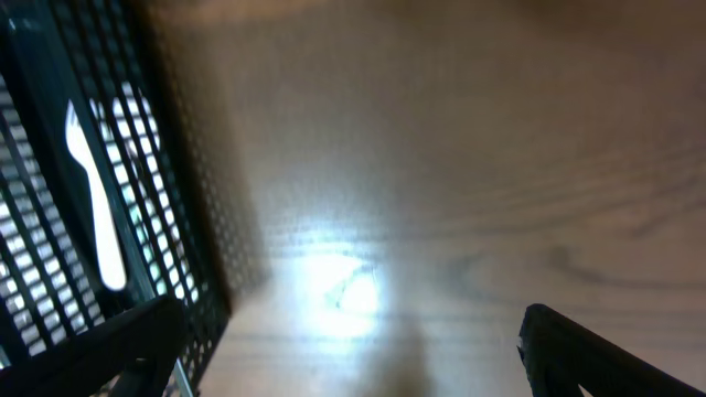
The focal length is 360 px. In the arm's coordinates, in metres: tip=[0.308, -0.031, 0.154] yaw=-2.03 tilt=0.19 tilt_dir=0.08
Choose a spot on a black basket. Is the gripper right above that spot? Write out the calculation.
Black basket: pixel (74, 55)
Where the gripper would land: (374, 184)
Offset right in the picture ≈ -0.148 m
Offset up in the picture ≈ 0.081 m
Picture right, in the arm's axes = (cos(yaw), sin(yaw)) = (cos(-2.03), sin(-2.03)) = (-0.443, -0.896)
Picture up, in the arm's axes = (-sin(yaw), cos(yaw)) = (0.896, -0.443)
Move = offset right * picture right + offset up * picture up = -0.148 * (-0.443, -0.896) + 0.081 * (0.896, -0.443) = (0.138, 0.097) m
Target = tip + move = (0.308, -0.031) + (0.138, 0.097) = (0.446, 0.066) m
Length of the move = sqrt(0.138^2 + 0.097^2) = 0.169 m
Lined up (within 0.02 m)? 0.169 >= 0.02, so no
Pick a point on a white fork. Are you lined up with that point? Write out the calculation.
White fork: pixel (111, 266)
Where the gripper would land: (374, 184)
Offset right in the picture ≈ -0.215 m
Offset up in the picture ≈ -0.074 m
Picture right, in the arm's axes = (cos(yaw), sin(yaw)) = (cos(-2.03), sin(-2.03)) = (-0.443, -0.896)
Picture up, in the arm's axes = (-sin(yaw), cos(yaw)) = (0.896, -0.443)
Move = offset right * picture right + offset up * picture up = -0.215 * (-0.443, -0.896) + (-0.074) * (0.896, -0.443) = (0.029, 0.225) m
Target = tip + move = (0.308, -0.031) + (0.029, 0.225) = (0.337, 0.194) m
Length of the move = sqrt(0.029^2 + 0.225^2) = 0.227 m
Lined up (within 0.02 m)? 0.227 >= 0.02, so no
